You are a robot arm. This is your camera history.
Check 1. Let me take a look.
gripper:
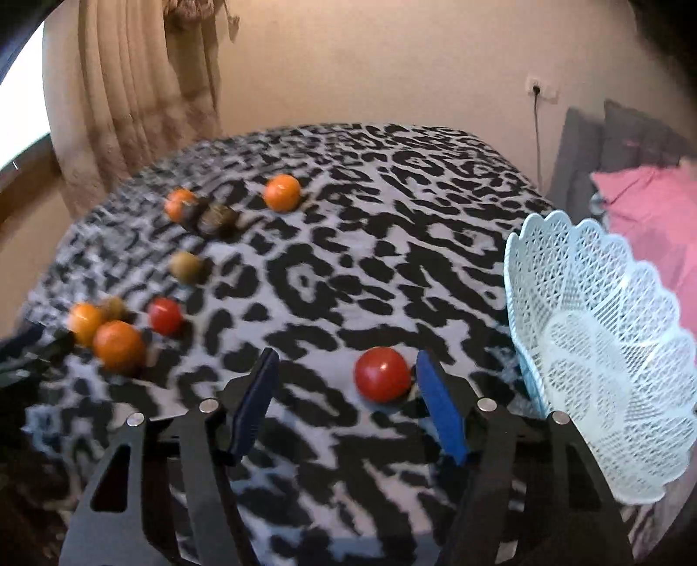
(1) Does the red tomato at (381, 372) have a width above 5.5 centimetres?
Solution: Nope.
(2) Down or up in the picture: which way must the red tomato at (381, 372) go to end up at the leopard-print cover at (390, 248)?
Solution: Up.
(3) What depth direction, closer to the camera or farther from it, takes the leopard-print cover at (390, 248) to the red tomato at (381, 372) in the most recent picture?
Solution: Closer.
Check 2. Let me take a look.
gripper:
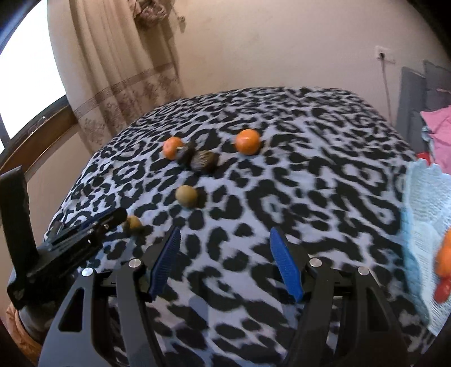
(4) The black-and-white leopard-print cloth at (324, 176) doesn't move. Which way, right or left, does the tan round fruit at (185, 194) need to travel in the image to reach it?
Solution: Right.
